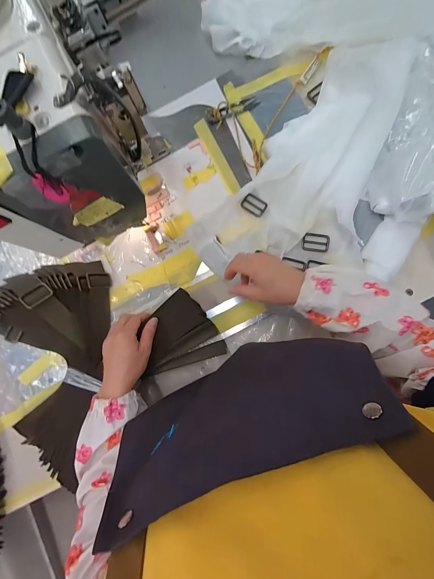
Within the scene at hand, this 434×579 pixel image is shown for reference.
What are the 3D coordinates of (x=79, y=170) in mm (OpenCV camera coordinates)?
(-126, -108, 222)

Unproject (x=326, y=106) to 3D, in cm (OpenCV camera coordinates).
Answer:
(17.0, -28.3, 37.6)

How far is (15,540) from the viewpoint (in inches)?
20.69

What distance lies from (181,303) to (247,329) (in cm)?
12.1

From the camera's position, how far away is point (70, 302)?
411mm

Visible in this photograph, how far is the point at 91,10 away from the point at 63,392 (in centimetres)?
67.6

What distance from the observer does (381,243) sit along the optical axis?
389mm

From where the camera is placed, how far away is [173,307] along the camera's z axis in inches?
15.83

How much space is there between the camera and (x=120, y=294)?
1.456ft

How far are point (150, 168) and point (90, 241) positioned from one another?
0.648 feet

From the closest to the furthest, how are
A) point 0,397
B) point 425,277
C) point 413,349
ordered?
point 413,349 < point 425,277 < point 0,397

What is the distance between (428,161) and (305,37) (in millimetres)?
329

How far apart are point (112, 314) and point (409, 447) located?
43.1 centimetres

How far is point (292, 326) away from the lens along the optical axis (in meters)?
0.417

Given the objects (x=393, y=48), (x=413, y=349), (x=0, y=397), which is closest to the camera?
(x=413, y=349)

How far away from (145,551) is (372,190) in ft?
1.708

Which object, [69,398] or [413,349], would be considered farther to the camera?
[69,398]

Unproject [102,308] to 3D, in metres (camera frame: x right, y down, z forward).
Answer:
(-0.203, 0.033, 0.428)

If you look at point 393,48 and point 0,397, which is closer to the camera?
point 393,48

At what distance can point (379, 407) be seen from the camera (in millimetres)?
167

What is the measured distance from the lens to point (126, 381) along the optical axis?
0.334 metres

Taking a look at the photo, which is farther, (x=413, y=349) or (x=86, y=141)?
(x=413, y=349)

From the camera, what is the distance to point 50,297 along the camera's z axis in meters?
0.409
